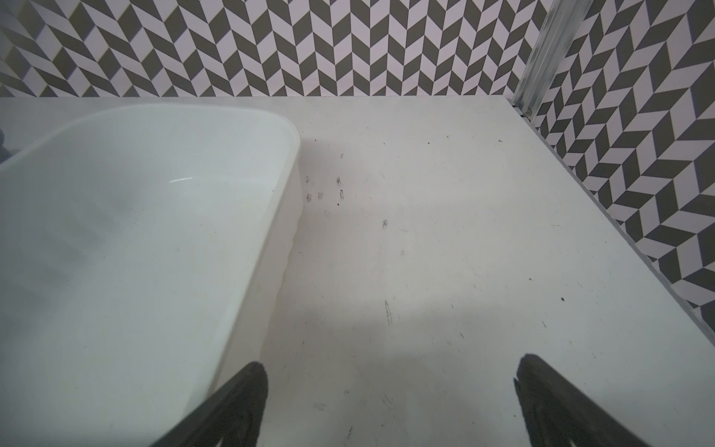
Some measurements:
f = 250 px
**Question:** Guess how far the point at (608, 273) is from the lens. [millimetres] No need to be exact. Say it as you would aloud.
**Answer:** Two hundred twenty-two millimetres.

**Question:** I need to know which is nearer the camera, the point at (247, 185) or the point at (372, 374).
**Answer:** The point at (372, 374).

**Question:** quick q: the point at (129, 365) under 80 millimetres from the cam? Answer yes or no.
**Answer:** No.

**Question:** camera to the point at (520, 51) distance pls
[millimetres] No need to be exact. Say it as you would aloud.
**Answer:** Four hundred seven millimetres.

